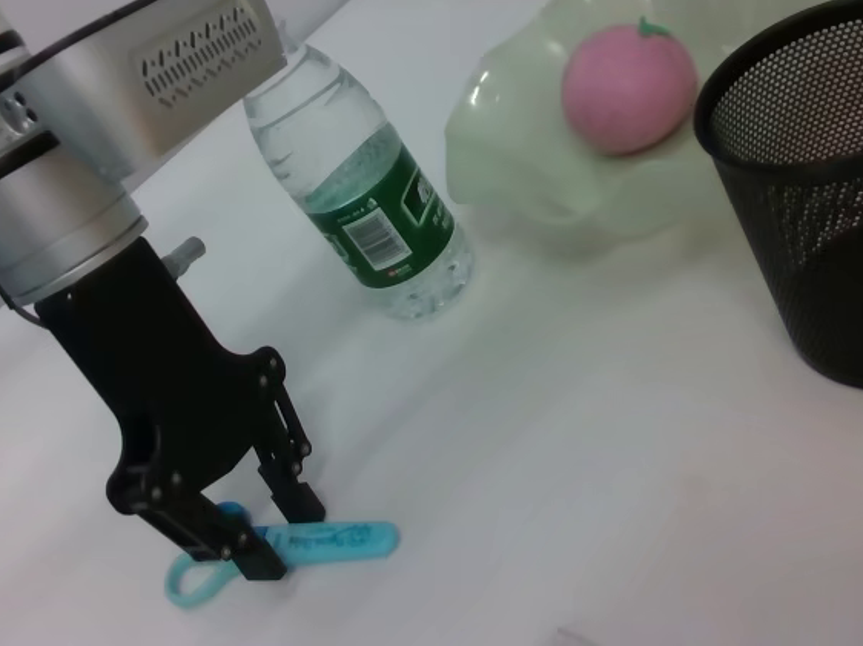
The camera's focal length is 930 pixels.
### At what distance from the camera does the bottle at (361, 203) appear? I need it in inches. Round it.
Estimated at 17 inches.

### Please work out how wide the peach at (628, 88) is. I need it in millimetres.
Best guess: 65 millimetres.

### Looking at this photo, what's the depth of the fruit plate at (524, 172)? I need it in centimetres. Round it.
That's 48 centimetres.

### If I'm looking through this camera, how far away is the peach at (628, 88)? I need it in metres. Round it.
Close to 0.44 metres.

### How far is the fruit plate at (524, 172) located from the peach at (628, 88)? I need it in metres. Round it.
Best guess: 0.07 metres.

